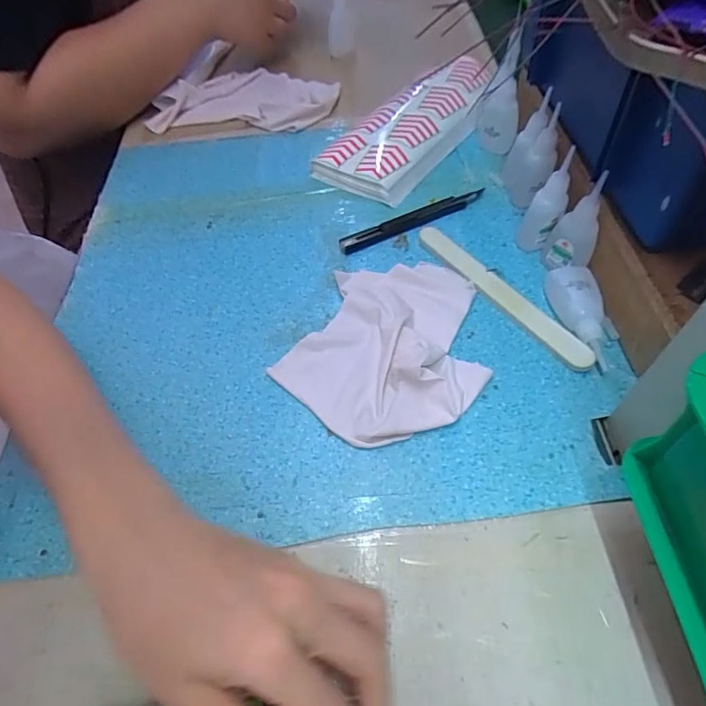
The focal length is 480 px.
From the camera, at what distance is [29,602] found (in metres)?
0.28

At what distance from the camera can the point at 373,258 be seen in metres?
0.41

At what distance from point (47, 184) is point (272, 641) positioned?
0.67 metres

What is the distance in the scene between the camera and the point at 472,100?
1.626 feet

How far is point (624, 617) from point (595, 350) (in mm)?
164

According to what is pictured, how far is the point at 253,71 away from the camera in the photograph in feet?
1.91

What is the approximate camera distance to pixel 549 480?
0.30m

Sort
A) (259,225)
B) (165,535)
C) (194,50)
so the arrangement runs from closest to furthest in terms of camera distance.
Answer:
(165,535), (259,225), (194,50)

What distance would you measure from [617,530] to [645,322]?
133mm

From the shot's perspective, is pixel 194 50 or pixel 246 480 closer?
pixel 246 480

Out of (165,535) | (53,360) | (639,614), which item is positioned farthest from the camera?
(53,360)

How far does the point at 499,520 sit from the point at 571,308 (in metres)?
0.16

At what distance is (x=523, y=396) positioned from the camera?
330mm

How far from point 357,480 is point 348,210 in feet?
0.85

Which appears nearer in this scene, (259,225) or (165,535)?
(165,535)

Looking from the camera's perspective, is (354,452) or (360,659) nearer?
(360,659)

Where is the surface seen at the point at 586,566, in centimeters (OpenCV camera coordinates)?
(13.1, 12.0, 27.0)

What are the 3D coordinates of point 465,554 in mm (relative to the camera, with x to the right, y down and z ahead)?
(65, 116, 277)

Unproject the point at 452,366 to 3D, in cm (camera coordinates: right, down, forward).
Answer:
(7.1, 0.9, 34.3)

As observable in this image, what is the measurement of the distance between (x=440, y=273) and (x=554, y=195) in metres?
0.10

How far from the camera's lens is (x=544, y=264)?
39.2 centimetres

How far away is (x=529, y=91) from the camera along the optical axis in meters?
0.42

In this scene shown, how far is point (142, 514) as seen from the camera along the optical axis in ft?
0.71
